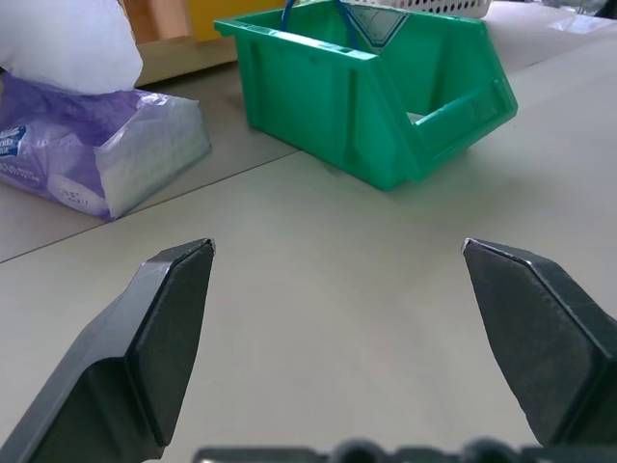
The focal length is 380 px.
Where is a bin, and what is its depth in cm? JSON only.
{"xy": [387, 116], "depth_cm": 19.5}
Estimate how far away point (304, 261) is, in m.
0.190
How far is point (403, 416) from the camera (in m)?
0.132
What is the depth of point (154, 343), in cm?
6.5
